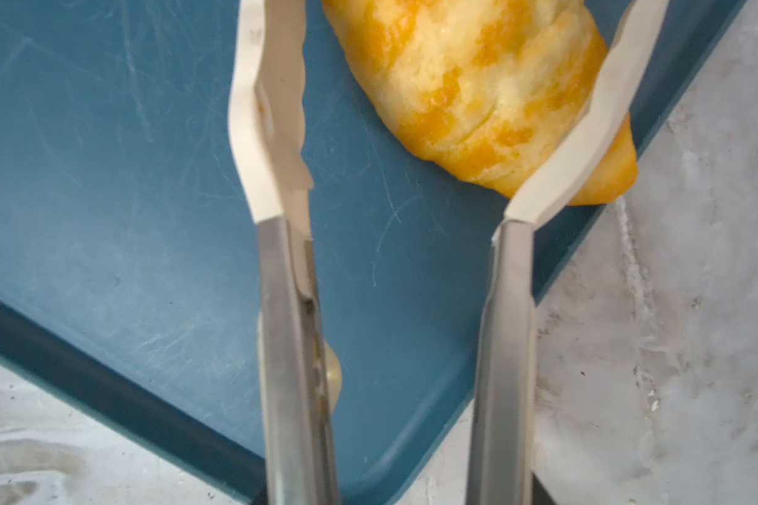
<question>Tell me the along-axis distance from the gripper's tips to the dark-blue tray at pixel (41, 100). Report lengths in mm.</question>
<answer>It's 79 mm.</answer>
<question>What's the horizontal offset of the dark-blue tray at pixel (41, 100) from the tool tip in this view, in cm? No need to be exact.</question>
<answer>My estimate is 11 cm to the left.</answer>
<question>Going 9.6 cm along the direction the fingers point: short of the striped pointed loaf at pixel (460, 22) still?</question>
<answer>No.</answer>
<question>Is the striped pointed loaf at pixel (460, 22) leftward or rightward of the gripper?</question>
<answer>I'd say right.</answer>
